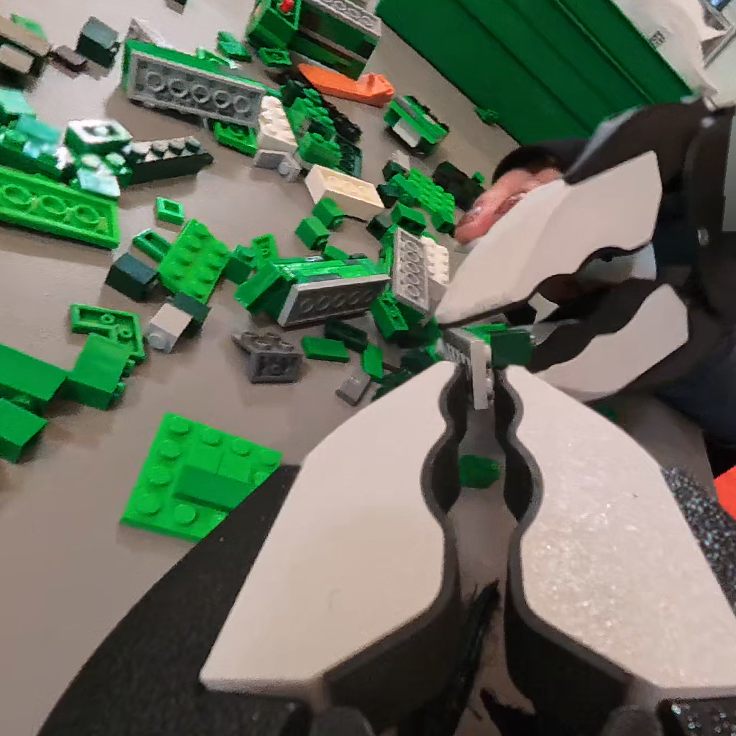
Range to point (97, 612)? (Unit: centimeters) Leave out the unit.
12.9
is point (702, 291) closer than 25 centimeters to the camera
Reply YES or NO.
YES
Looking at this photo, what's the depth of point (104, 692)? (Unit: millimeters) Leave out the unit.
67
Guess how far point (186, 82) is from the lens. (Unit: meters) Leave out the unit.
0.247
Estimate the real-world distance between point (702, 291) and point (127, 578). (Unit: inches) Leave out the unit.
7.8
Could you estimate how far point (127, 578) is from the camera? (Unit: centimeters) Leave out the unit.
13.5
